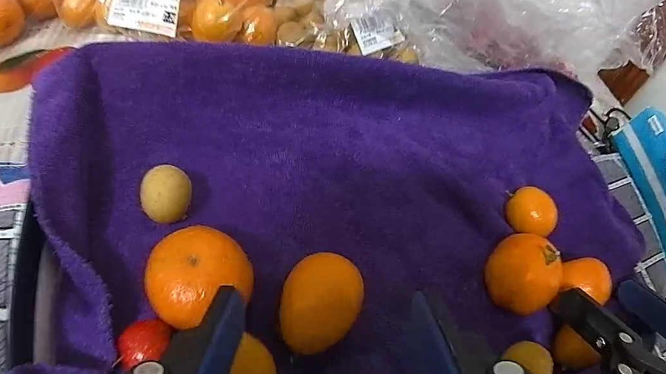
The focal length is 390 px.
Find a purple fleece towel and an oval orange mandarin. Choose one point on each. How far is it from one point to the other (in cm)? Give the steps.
Purple fleece towel: at (335, 148), depth ≈ 22.0 cm
Oval orange mandarin: at (320, 301), depth ≈ 14.3 cm
Difference across the image ≈ 6.6 cm
Depth difference = 22.0 − 14.3 = 7.7 cm
Distance = √(difference across the image² + depth difference²) = √(6.6² + 7.7²) = 10.1 cm
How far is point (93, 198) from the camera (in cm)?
15.5
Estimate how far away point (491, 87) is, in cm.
25.3
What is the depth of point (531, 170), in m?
0.248
